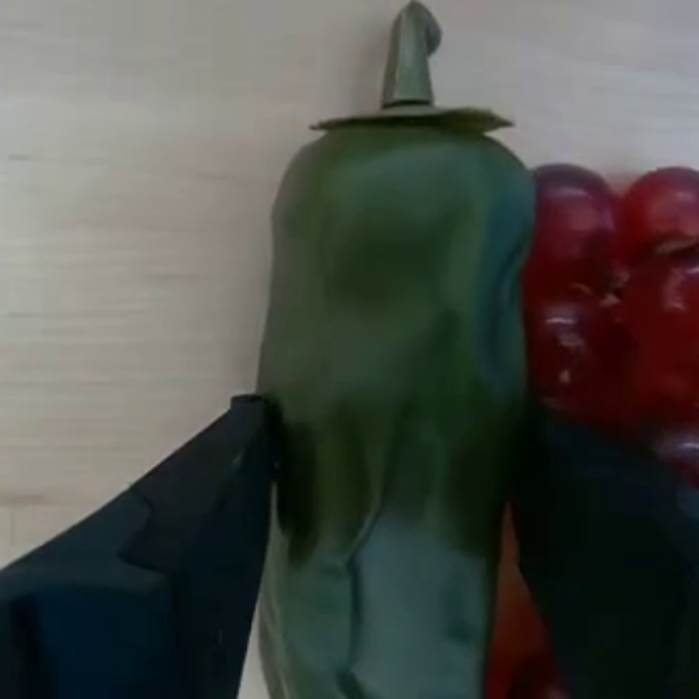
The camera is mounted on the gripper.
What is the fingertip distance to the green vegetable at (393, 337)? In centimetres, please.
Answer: about 3.0 centimetres
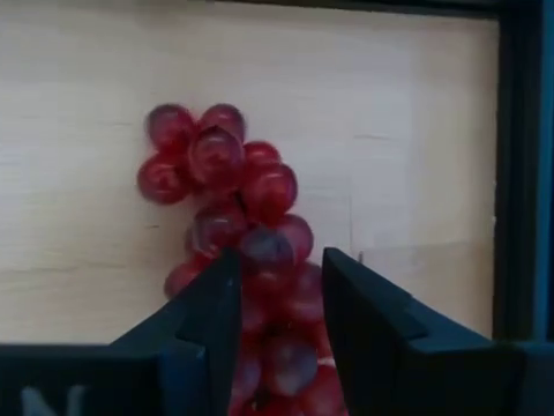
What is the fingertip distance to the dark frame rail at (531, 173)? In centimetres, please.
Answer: about 13.1 centimetres
